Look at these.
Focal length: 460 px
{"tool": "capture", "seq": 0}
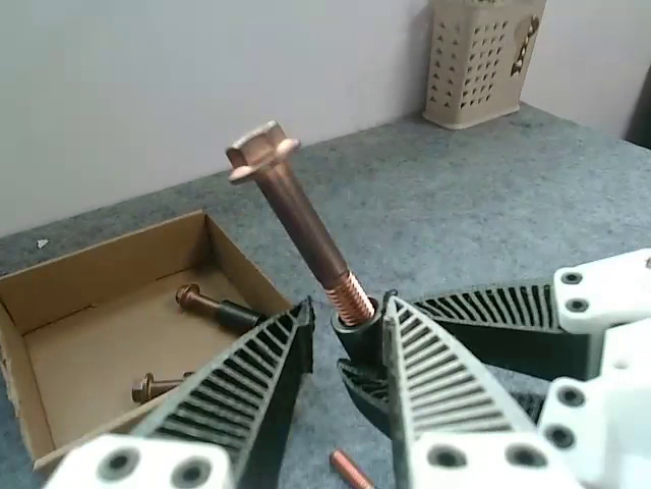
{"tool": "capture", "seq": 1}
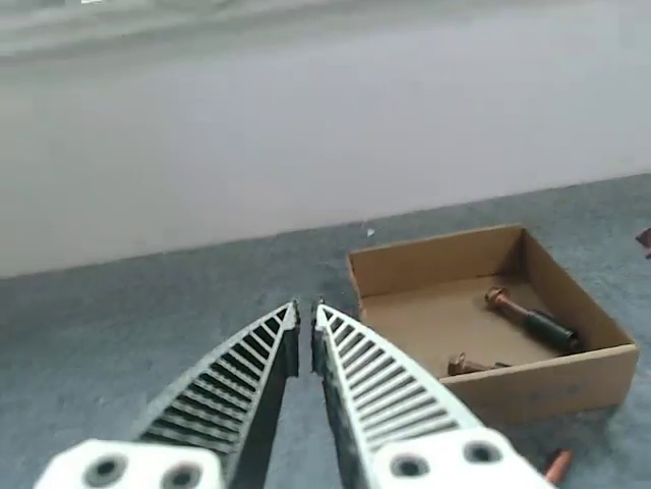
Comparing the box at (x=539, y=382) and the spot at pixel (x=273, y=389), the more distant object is the box at (x=539, y=382).
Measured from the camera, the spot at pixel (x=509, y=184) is 20.7 inches away.
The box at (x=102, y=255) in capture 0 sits 13.3 inches from the camera.
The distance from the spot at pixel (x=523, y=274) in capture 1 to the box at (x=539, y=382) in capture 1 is 6.2 inches.
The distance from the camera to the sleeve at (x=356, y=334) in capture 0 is 5.7 inches.
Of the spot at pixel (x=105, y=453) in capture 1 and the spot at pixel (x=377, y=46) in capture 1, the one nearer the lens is the spot at pixel (x=105, y=453) in capture 1.
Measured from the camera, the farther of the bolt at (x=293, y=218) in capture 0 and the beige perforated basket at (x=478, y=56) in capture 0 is the beige perforated basket.
